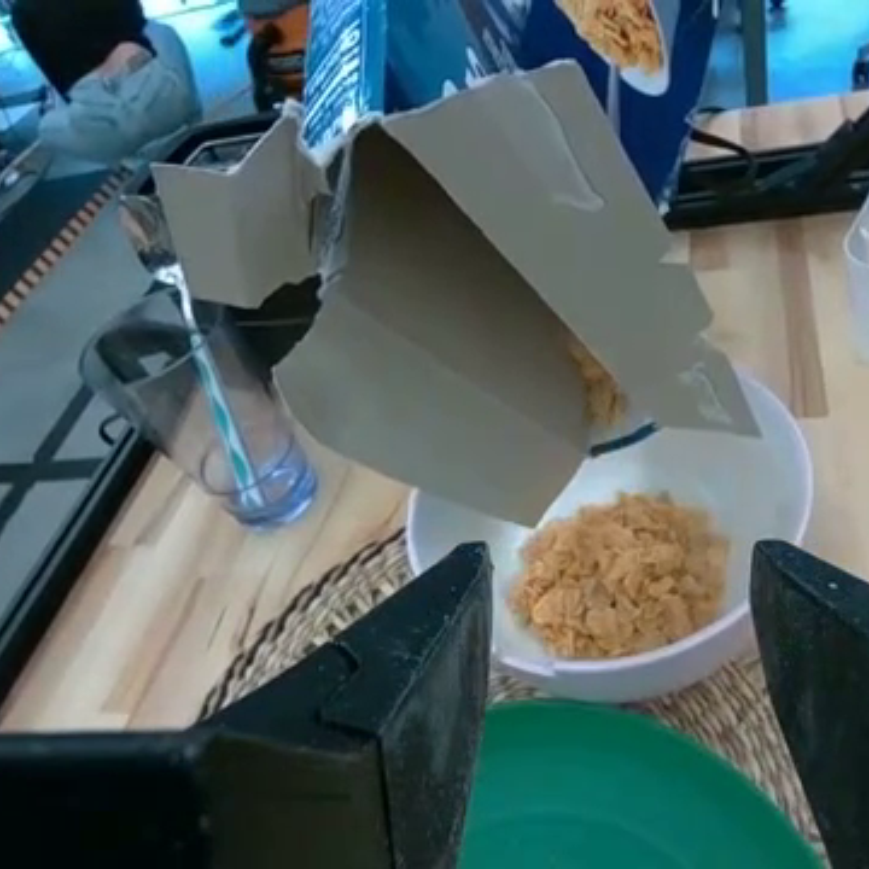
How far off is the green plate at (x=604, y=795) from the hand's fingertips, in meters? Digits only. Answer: 0.264
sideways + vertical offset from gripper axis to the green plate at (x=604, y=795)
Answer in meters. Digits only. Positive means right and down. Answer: (0.012, 0.203)
